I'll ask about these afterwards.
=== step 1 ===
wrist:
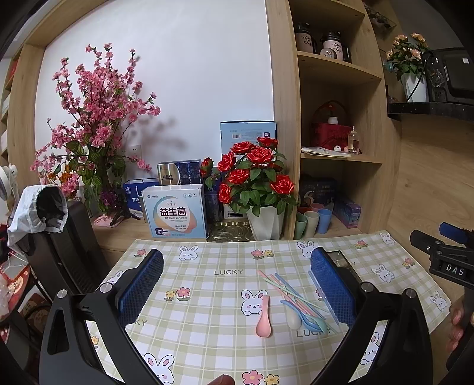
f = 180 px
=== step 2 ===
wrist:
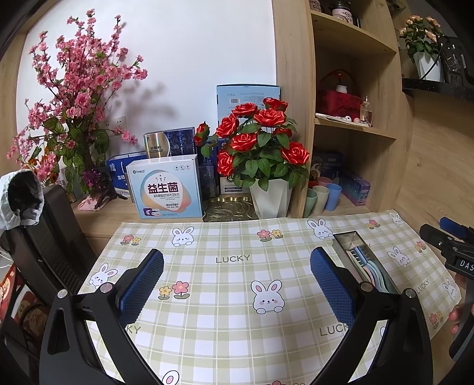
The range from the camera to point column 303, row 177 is 49.5 cm.
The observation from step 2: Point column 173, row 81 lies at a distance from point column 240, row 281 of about 85.5 cm.
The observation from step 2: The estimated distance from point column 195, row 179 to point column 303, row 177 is 36.1 cm.
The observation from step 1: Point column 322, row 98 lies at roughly 79.6 cm from the camera.
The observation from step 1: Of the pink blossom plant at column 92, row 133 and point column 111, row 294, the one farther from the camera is the pink blossom plant at column 92, row 133.
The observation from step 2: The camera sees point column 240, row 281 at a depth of 40.4 cm.
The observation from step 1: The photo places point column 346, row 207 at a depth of 81.2 cm.
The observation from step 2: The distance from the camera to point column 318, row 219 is 60.2 cm.
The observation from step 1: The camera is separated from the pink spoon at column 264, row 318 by 37.7 cm.
